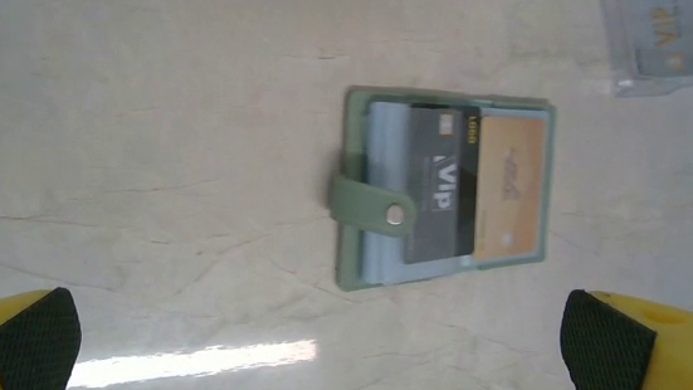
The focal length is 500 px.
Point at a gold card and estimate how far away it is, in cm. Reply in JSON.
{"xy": [512, 141], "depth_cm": 30.2}
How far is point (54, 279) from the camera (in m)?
0.195
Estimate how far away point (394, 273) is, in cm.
25.9
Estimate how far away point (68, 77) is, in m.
0.193
